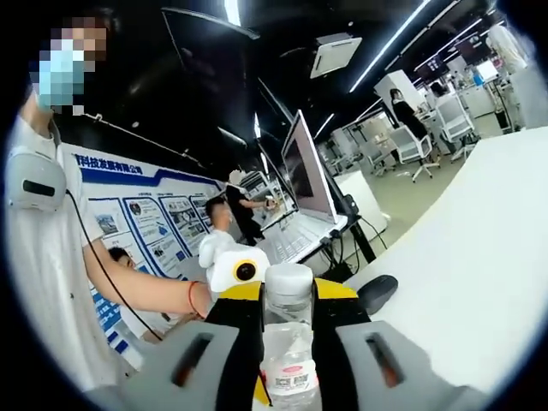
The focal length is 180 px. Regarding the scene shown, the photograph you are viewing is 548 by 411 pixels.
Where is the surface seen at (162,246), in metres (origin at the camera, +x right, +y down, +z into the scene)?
(-1.494, 0.574, 1.785)

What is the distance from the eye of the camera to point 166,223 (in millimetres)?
2119

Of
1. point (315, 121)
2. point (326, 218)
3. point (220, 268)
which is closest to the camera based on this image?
point (220, 268)

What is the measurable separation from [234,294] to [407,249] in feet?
1.336

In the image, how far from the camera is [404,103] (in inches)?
90.01

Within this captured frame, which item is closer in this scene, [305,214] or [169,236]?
[305,214]

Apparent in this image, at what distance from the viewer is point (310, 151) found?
367mm

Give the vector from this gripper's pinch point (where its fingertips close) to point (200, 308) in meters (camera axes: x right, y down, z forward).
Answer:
(-0.136, 0.108, 0.083)

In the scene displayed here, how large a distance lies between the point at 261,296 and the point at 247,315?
0.024 m

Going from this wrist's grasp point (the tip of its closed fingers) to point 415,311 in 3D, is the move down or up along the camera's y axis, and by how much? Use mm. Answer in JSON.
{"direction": "down", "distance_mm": 121}

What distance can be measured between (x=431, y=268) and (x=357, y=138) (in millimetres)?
5583

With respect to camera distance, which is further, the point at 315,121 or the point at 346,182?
the point at 315,121

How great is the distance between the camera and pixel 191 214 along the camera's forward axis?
119.14 inches

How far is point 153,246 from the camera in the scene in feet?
5.343

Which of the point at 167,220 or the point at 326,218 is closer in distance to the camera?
the point at 326,218

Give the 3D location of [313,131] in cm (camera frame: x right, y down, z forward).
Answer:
(92.5, -213.5, 535.2)

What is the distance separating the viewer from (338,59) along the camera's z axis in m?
2.430

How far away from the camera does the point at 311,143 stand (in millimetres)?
347

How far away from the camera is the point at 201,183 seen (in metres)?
4.431

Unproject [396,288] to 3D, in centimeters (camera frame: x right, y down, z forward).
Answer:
(20.7, 16.6, 25.5)

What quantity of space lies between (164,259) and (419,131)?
403.4 cm

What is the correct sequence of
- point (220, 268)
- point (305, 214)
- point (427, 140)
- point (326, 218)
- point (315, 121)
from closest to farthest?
point (220, 268) < point (326, 218) < point (305, 214) < point (427, 140) < point (315, 121)

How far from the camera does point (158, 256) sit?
162.2 centimetres

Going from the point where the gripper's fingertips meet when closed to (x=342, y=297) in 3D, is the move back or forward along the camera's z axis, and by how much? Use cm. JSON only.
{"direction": "back", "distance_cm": 4.4}

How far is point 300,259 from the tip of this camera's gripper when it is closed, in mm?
219

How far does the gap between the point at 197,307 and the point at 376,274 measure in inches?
14.22

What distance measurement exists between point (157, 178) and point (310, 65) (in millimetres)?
3202
